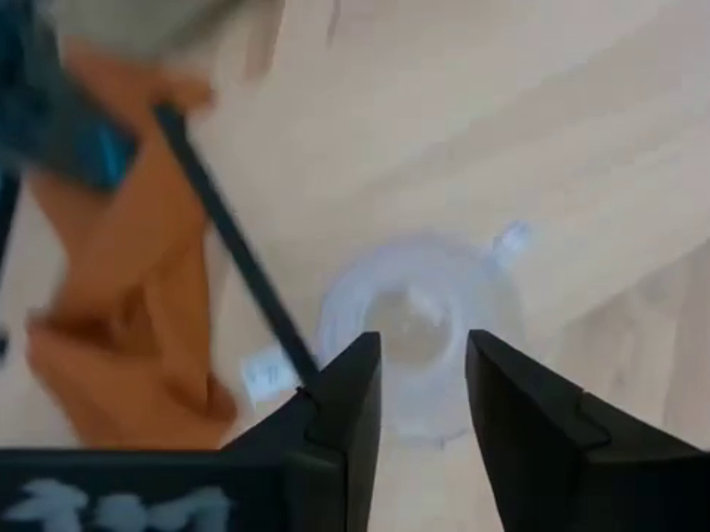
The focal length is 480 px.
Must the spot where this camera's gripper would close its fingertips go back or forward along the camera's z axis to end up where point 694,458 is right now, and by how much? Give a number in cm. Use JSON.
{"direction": "back", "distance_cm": 7.0}

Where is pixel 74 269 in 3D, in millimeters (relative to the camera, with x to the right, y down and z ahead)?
(-220, 3, 384)

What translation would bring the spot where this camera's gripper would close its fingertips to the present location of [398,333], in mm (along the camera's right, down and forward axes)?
(8, 16, 142)

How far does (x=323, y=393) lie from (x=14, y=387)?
435mm

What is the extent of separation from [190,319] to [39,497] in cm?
36.8

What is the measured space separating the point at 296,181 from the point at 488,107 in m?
0.11

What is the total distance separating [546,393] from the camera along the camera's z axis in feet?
0.23

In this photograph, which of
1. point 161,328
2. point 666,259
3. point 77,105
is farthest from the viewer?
point 161,328

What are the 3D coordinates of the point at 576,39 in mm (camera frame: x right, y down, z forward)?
(122, -126, 259)

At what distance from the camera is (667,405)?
0.38 metres

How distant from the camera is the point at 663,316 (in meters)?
0.39

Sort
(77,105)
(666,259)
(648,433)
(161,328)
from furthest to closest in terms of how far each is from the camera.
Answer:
(161,328) > (77,105) > (666,259) > (648,433)

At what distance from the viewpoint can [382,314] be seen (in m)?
0.25

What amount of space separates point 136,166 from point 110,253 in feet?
0.24

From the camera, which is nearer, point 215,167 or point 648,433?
point 648,433

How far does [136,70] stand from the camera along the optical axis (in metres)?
0.42

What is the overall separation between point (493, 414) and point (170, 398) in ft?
1.10

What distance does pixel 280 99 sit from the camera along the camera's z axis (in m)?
0.26

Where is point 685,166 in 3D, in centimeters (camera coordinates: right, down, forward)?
(18.0, -5.5, 25.2)

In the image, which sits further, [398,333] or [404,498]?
[404,498]

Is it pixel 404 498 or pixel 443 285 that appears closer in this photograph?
pixel 443 285

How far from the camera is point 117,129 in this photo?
1.263 feet

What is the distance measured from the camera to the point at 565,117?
0.840 ft

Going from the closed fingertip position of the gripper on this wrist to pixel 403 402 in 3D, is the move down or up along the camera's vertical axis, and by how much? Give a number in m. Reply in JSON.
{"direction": "down", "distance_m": 0.053}

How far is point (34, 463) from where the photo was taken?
0.04 metres

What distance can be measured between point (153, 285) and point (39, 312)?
0.339ft

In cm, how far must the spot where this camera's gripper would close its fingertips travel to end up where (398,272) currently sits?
14.6
